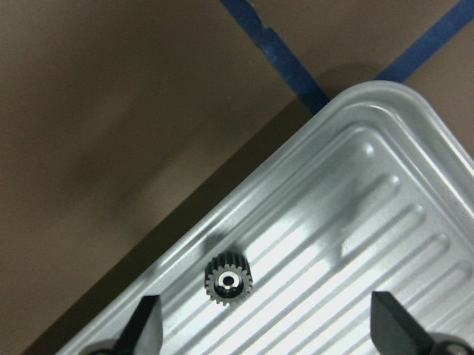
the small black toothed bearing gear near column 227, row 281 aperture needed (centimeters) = 2
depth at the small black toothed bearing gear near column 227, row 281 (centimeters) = 16
